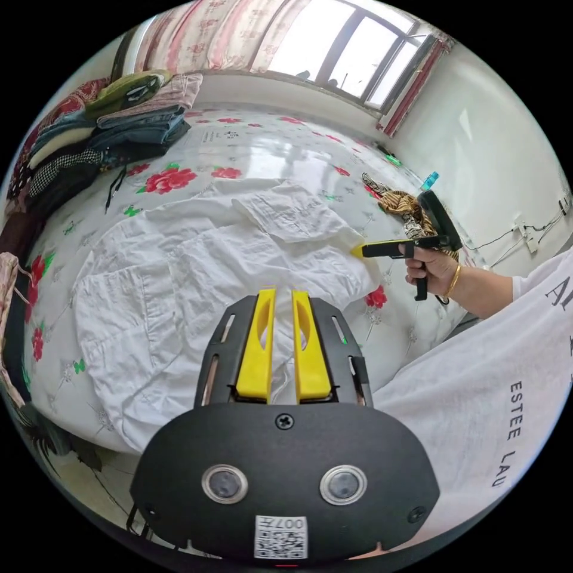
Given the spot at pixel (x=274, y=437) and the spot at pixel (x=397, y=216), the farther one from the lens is the spot at pixel (x=397, y=216).
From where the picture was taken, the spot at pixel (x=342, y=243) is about 33.4 centimeters away.
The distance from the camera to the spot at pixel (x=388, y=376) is 27.0 centimeters.
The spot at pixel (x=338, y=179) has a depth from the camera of 57.2 centimeters.
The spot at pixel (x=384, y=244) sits 27.3 centimeters from the camera.
